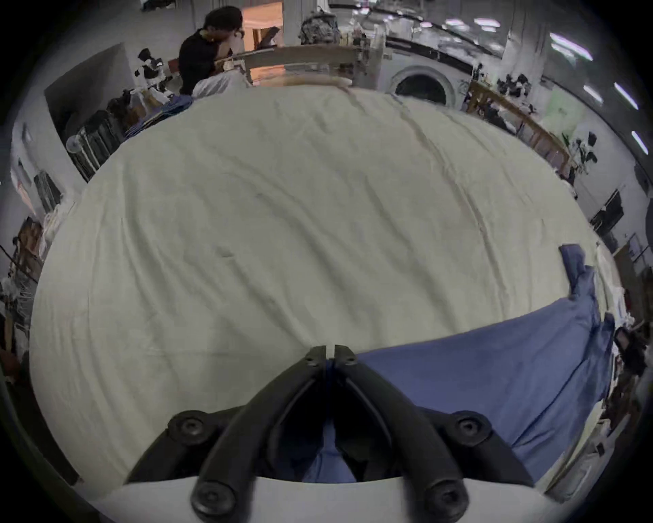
Does pixel (220, 320) appear closer to the camera than pixel (193, 260) in this picture?
Options: Yes | No
Answer: Yes
hey which is further back, pixel (392, 150) or pixel (175, 226)
Options: pixel (392, 150) | pixel (175, 226)
Answer: pixel (392, 150)
Report the depth value at pixel (279, 143).
Options: 0.028 metres | 0.117 metres | 0.058 metres | 0.238 metres
Answer: 0.238 metres
Could you estimate how far pixel (343, 310) is from the camera?
Options: 0.137 metres | 0.195 metres
Answer: 0.137 metres
Estimate the real-world distance between pixel (279, 143) and pixel (343, 310).
Options: 0.055 metres | 0.026 metres | 0.115 metres | 0.241 metres
Answer: 0.241 metres
Compute the depth of pixel (332, 207) in camera coordinates.
Options: 0.182 metres | 0.103 metres
Answer: 0.182 metres
Quick check: how far is pixel (332, 207) from pixel (175, 226)?
Options: 0.167 metres | 0.338 metres | 0.237 metres
Answer: 0.167 metres
